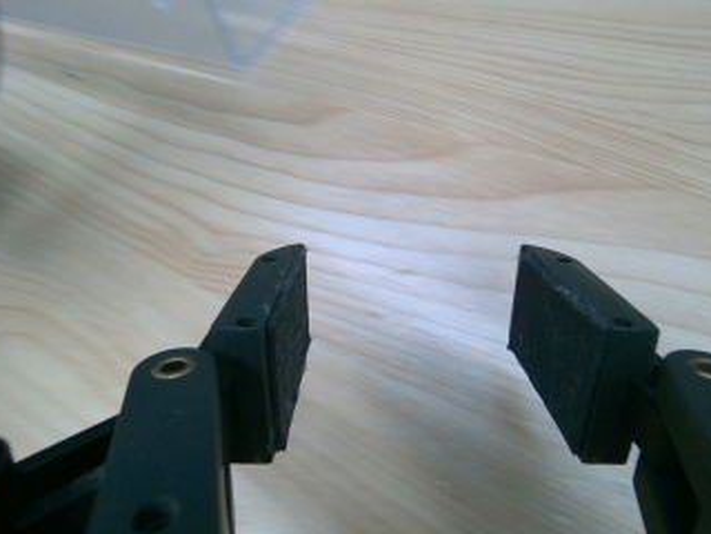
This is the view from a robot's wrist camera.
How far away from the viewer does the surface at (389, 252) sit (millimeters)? Along the camera's viewing axis, the surface at (389, 252) is 148 mm out.
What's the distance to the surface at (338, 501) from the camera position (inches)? The z-distance from the camera to the surface at (338, 501) is 4.5 in.
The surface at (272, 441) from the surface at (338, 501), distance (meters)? The surface at (272, 441) and the surface at (338, 501) are 0.048 m apart.
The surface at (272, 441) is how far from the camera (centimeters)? The distance from the camera to the surface at (272, 441) is 7.7 cm.
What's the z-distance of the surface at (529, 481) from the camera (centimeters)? Seen from the camera, the surface at (529, 481) lies at a depth of 10.9 cm.
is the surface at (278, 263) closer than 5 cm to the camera No
